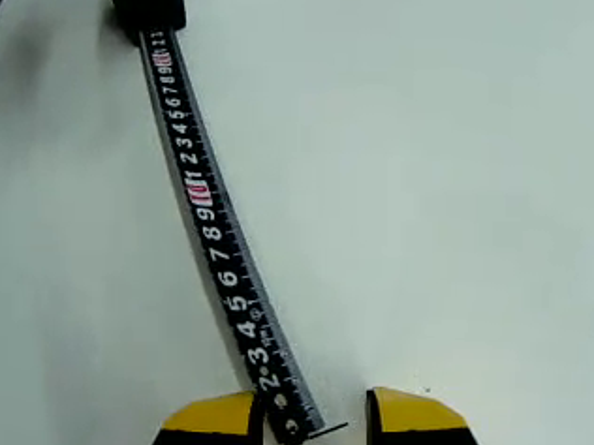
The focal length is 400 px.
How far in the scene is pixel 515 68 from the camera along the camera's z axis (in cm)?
19.1

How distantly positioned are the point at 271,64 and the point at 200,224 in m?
0.102

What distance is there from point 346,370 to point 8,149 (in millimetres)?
233

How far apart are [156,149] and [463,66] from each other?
0.553ft

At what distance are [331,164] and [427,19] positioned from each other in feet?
0.414

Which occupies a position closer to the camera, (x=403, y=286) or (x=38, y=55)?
(x=403, y=286)

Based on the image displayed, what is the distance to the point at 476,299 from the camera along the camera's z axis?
141mm

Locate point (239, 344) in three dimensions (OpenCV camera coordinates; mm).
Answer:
(-20, 42, 131)

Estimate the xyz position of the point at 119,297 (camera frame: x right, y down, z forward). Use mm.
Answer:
(-75, 32, 154)

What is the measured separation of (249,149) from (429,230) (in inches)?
3.47

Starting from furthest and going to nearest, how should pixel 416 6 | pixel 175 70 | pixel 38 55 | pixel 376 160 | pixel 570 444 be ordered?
1. pixel 38 55
2. pixel 416 6
3. pixel 175 70
4. pixel 376 160
5. pixel 570 444

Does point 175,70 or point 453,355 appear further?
point 175,70

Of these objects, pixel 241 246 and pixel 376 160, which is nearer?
pixel 241 246

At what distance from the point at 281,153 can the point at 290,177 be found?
0.55 inches

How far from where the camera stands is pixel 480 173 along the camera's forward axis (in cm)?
16.4

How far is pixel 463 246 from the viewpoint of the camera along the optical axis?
0.494 ft

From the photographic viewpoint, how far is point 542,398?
120mm

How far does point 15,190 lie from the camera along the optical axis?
186mm

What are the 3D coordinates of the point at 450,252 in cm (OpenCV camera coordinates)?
(6.1, 1.2, 15.0)

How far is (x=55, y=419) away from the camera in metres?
0.132

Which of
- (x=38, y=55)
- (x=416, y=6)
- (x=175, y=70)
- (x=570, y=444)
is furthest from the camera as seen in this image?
(x=38, y=55)

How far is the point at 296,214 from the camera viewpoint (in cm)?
16.4

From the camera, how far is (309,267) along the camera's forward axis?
0.503 feet
